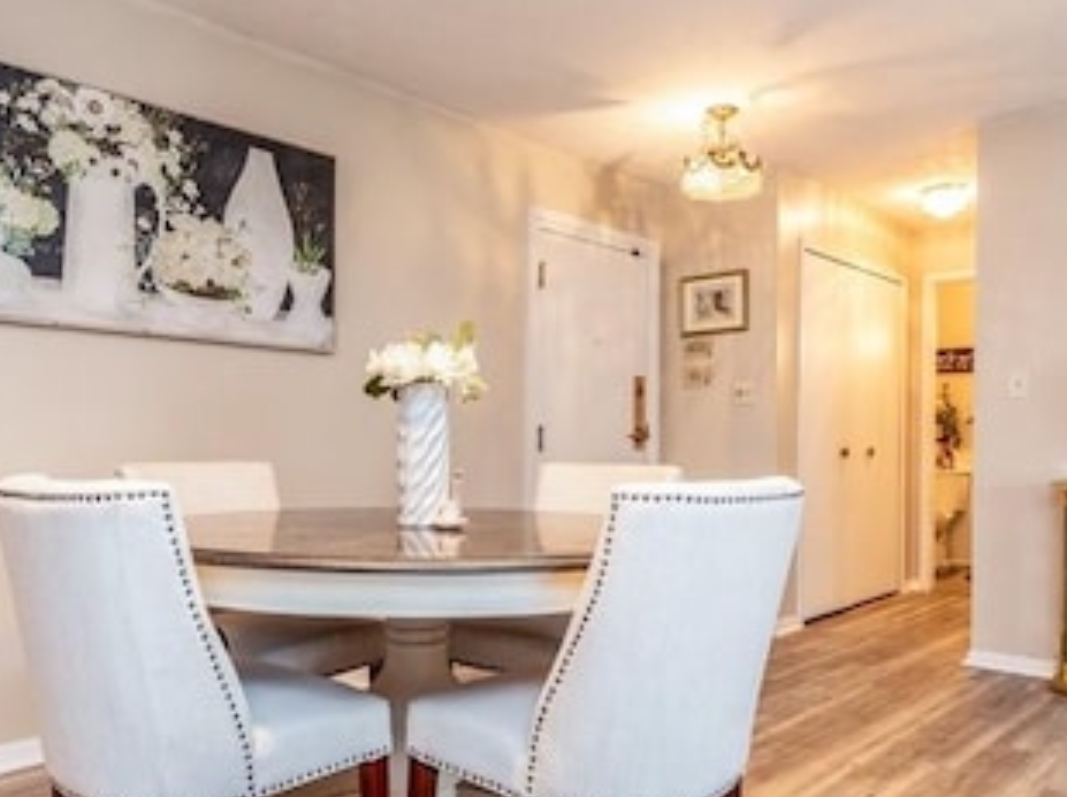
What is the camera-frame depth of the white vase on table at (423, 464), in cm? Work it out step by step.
Edges: (423, 382), (423, 529)
Actual span across the view ≈ 33.7 cm
Apparent span = 529 - 382 = 147 px
Focal length ≈ 950 px
Distance from the camera = focal length * actual span / apparent span = 950 * 33.7 / 147 = 217.8 cm
